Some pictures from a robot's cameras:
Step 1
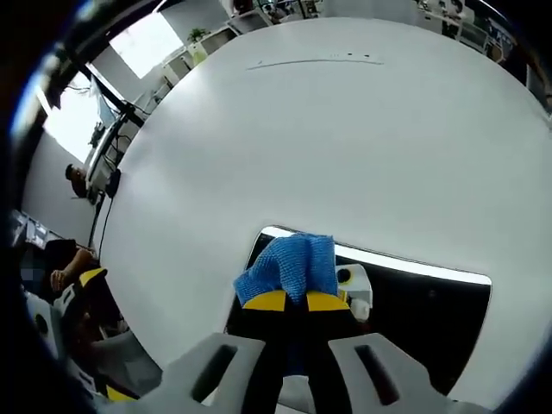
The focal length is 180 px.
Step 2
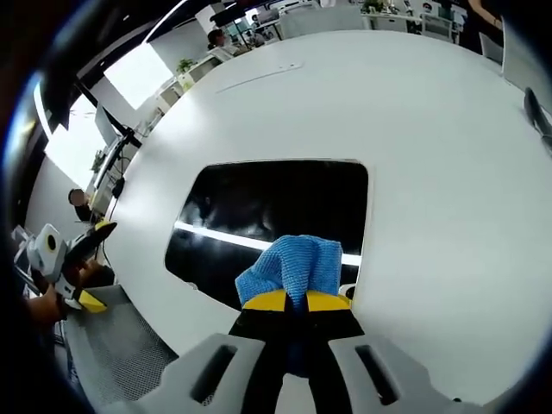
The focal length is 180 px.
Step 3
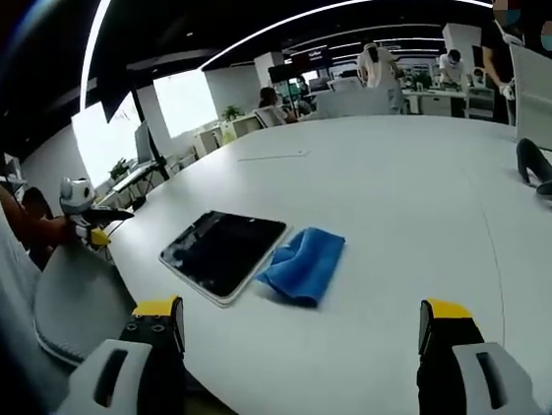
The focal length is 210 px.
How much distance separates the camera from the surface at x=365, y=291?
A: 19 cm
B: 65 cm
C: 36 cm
A
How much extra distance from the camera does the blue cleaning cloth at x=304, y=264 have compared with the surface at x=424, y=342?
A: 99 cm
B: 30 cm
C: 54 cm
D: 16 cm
D
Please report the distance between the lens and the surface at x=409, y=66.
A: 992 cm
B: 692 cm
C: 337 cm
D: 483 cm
C
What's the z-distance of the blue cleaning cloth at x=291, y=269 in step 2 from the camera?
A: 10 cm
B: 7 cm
A
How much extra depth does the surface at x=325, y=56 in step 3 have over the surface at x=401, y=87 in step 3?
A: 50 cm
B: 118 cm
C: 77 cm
A
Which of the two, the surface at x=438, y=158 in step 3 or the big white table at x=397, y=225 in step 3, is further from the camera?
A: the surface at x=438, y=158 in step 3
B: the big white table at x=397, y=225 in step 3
A
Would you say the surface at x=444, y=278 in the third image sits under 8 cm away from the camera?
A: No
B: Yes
A
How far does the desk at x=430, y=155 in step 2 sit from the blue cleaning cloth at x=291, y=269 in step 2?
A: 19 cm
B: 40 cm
A
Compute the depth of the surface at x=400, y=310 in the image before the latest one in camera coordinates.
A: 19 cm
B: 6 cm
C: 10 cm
C
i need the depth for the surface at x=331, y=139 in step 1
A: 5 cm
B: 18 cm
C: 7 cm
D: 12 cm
B
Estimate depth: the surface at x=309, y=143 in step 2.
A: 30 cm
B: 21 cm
B
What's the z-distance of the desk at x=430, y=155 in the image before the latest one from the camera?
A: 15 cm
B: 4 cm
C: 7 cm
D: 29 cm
A
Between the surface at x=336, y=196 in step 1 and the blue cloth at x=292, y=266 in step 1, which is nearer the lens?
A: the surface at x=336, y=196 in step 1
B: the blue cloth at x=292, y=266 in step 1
B
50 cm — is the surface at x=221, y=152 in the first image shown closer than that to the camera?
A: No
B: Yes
B
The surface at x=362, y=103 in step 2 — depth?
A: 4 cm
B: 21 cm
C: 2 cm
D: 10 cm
B
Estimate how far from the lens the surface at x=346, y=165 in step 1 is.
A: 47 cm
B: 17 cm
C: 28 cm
B
